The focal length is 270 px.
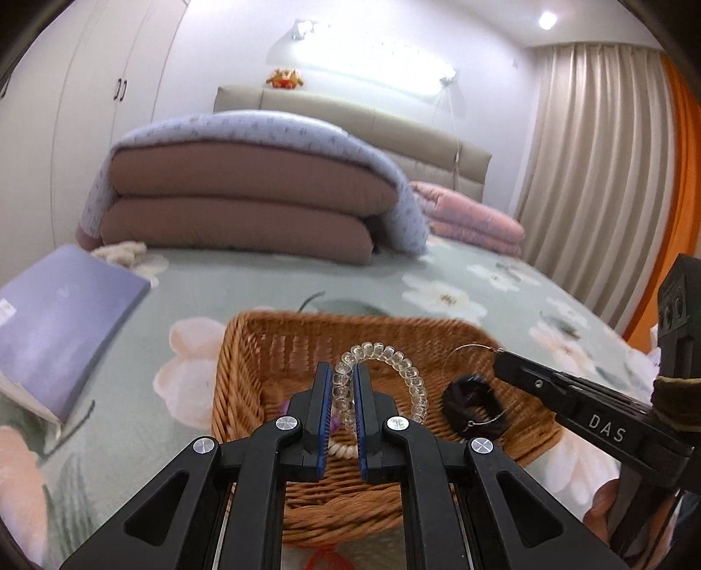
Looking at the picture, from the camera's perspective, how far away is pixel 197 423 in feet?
0.608

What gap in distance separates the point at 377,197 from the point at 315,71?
4.855ft

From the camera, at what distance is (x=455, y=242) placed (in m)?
1.153

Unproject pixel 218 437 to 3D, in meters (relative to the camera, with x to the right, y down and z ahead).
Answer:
(-0.069, 0.075, 0.122)

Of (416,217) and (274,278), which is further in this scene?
(416,217)

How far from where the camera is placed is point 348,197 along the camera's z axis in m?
0.538

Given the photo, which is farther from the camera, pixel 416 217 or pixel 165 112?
pixel 165 112

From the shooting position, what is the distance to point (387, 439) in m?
0.076

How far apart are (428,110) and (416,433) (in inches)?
82.30

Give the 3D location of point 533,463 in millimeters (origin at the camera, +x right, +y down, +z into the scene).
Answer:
(203, 176, 199)

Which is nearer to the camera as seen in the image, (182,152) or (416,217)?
(182,152)

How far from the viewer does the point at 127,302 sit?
26.9cm

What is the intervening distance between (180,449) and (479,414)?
266 millimetres

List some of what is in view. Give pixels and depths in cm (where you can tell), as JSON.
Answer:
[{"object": "purple book", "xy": [57, 319]}, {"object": "flowered green bedspread", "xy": [438, 298], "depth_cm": 52.8}, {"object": "wicker basket", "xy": [246, 350], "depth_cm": 21.4}, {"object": "clear spiral bracelet", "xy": [394, 358]}]

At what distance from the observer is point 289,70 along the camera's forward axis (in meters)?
1.216

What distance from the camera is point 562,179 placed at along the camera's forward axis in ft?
4.440

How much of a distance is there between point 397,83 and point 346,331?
6.346 feet

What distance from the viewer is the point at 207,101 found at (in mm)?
1220
